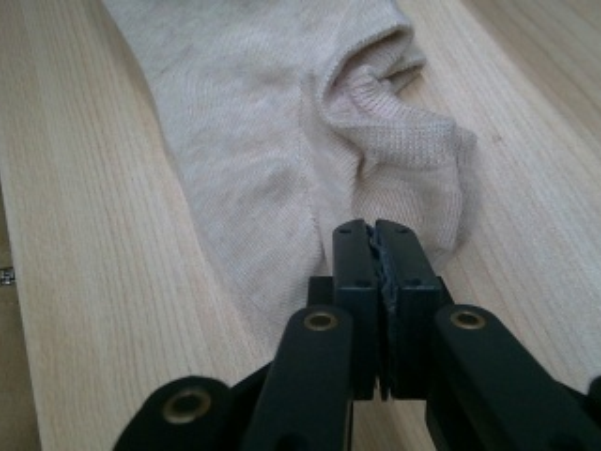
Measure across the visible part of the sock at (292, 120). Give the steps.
Real size ≈ 9.1 cm
Edge pixels: (178, 177), (424, 55)
Apparent size = √((424 − 178)² + (177 − 55)²) = 275 px
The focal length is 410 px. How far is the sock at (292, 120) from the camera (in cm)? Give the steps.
Distance from the camera = focal length × real size / apparent size = 410 × 9.1 / 275 = 13.6 cm
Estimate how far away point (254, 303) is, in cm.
11.9
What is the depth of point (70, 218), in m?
0.137
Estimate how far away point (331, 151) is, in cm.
12.1
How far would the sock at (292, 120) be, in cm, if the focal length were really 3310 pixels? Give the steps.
Distance from the camera = focal length × real size / apparent size = 3310 × 9.1 / 275 = 109.5 cm
